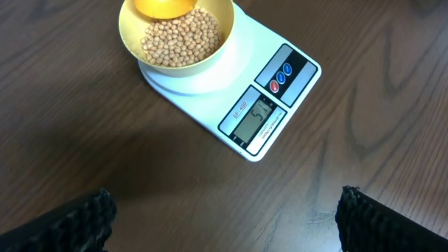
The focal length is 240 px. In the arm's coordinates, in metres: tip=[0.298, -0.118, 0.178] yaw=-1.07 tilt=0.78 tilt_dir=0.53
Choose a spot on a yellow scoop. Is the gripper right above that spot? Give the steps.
Yellow scoop: at (163, 0)
Going straight down, the gripper lands at: (230, 201)
Offset right in the image ≈ -0.073 m
Offset up in the image ≈ 0.205 m
Image right, in the arm's axes = (cos(yaw), sin(yaw)) = (cos(-1.07), sin(-1.07)) = (0.480, -0.877)
Image up, in the arm's axes = (-sin(yaw), cos(yaw)) = (0.877, 0.480)
Move = offset right × image right + offset up × image up = -0.073 × (0.480, -0.877) + 0.205 × (0.877, 0.480) = (0.145, 0.162) m
New position = tip + move = (0.298, -0.118) + (0.145, 0.162) = (0.443, 0.044) m
Distance to move = √(0.145² + 0.162²) = 0.217 m
Lined up (within 0.02 m)? 0.217 ≥ 0.02, so no
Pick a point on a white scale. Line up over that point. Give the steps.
White scale: at (274, 97)
Going straight down, the gripper lands at: (230, 201)
Offset right in the image ≈ 0.052 m
Offset up in the image ≈ 0.118 m
Image right, in the arm's axes = (cos(yaw), sin(yaw)) = (cos(-1.07), sin(-1.07)) = (0.480, -0.877)
Image up, in the arm's axes = (-sin(yaw), cos(yaw)) = (0.877, 0.480)
Move = offset right × image right + offset up × image up = 0.052 × (0.480, -0.877) + 0.118 × (0.877, 0.480) = (0.128, 0.011) m
New position = tip + move = (0.298, -0.118) + (0.128, 0.011) = (0.426, -0.107) m
Distance to move = √(0.128² + 0.011²) = 0.128 m
Lined up already (within 0.02 m)? 0.128 ≥ 0.02, so no
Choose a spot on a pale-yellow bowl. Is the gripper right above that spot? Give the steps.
Pale-yellow bowl: at (177, 31)
Going straight down, the gripper lands at: (230, 201)
Offset right in the image ≈ -0.063 m
Offset up in the image ≈ 0.187 m
Image right, in the arm's axes = (cos(yaw), sin(yaw)) = (cos(-1.07), sin(-1.07)) = (0.480, -0.877)
Image up, in the arm's axes = (-sin(yaw), cos(yaw)) = (0.877, 0.480)
Move = offset right × image right + offset up × image up = -0.063 × (0.480, -0.877) + 0.187 × (0.877, 0.480) = (0.134, 0.145) m
New position = tip + move = (0.298, -0.118) + (0.134, 0.145) = (0.432, 0.027) m
Distance to move = √(0.134² + 0.145²) = 0.197 m
Lined up (within 0.02 m)? 0.197 ≥ 0.02, so no
